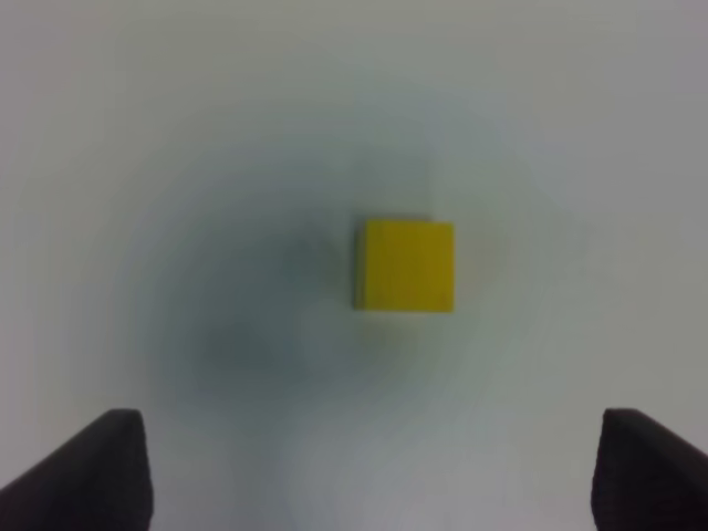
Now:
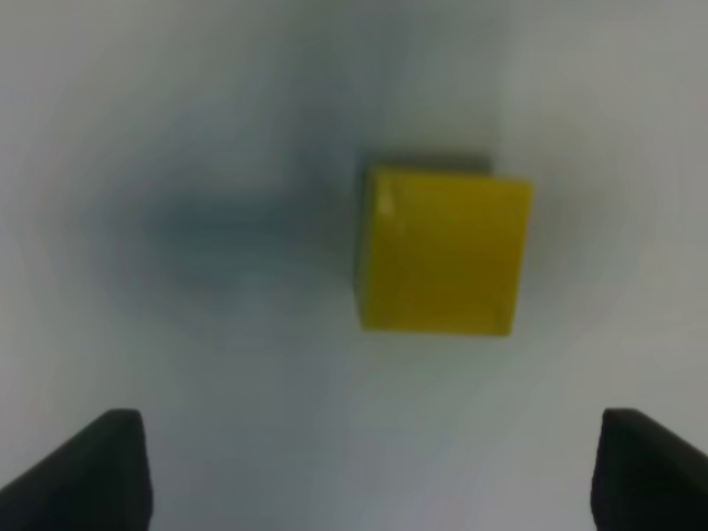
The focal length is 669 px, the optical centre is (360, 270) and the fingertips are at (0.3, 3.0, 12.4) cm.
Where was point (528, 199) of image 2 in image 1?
[452, 232]
